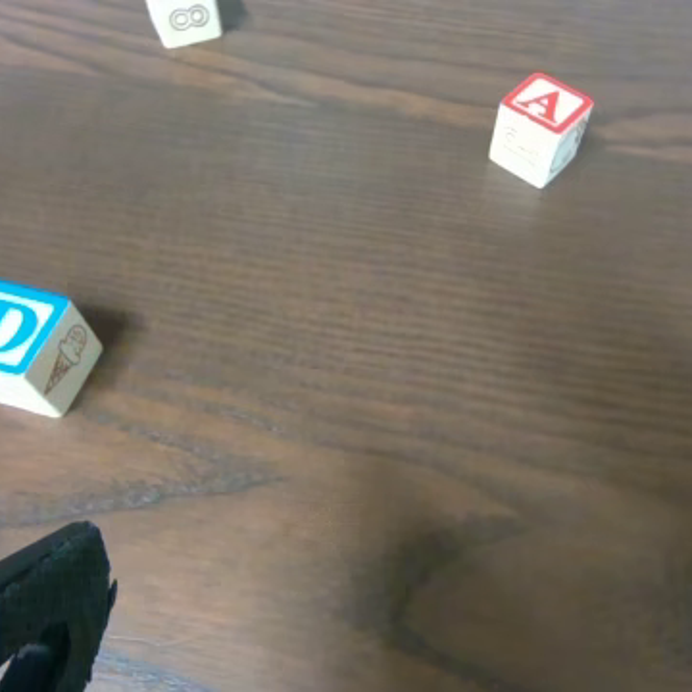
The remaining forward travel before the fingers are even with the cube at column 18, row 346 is 9.9 cm.
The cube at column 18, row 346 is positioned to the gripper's left.
